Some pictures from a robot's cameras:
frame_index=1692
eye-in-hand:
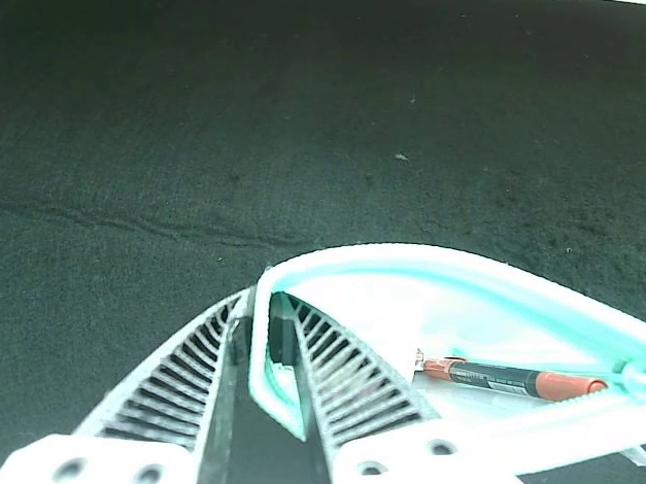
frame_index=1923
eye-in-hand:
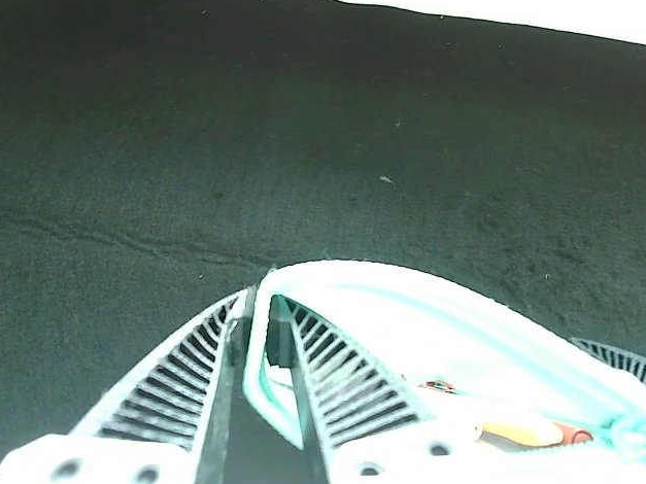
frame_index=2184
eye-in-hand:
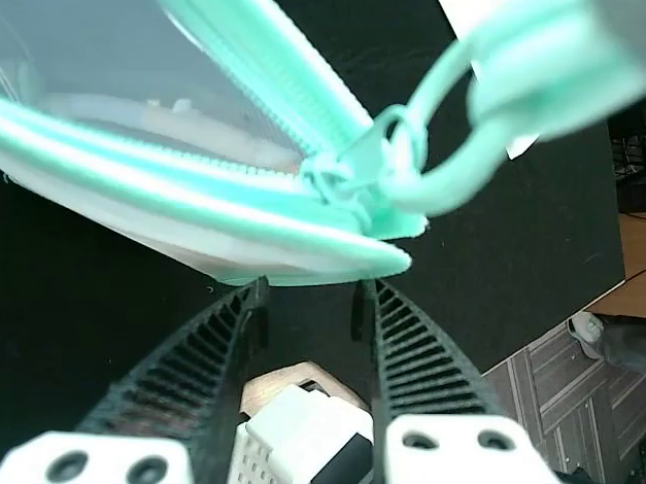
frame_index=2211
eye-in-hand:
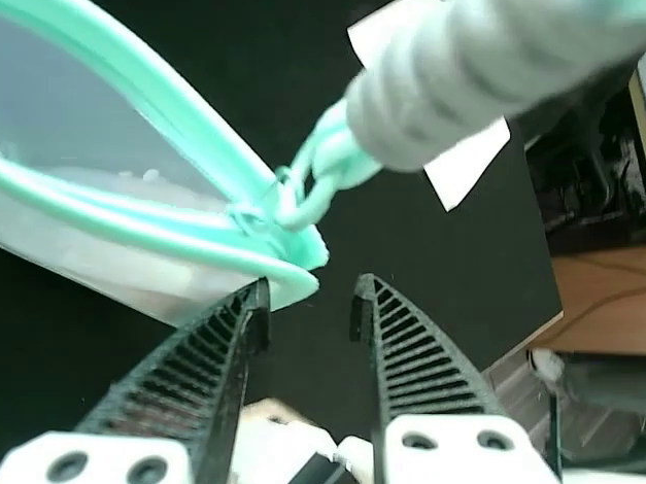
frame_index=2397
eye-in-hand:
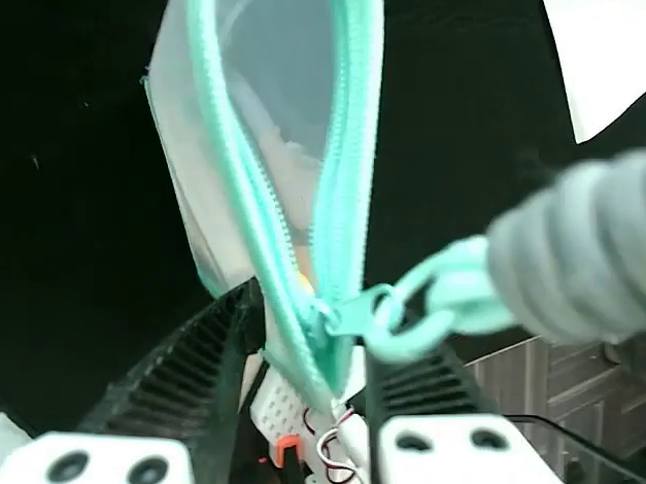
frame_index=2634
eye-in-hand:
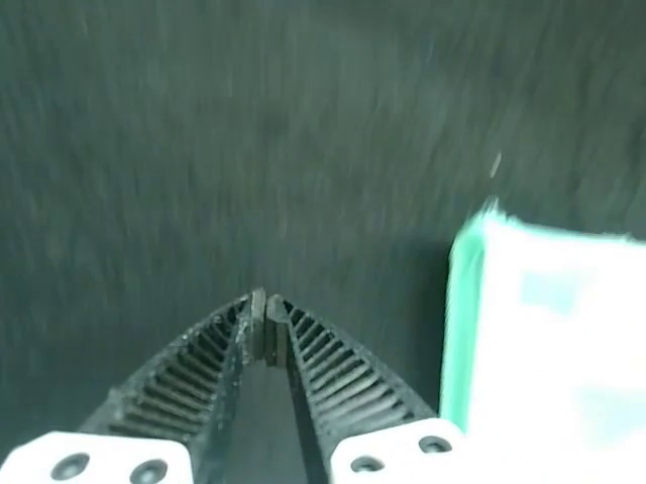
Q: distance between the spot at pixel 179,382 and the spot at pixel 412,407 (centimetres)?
4.7 centimetres
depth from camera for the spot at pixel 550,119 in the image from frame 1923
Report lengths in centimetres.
33.1 centimetres
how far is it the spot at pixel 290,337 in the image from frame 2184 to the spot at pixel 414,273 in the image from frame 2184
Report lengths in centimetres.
10.7 centimetres
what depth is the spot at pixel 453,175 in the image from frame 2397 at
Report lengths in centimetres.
37.4 centimetres
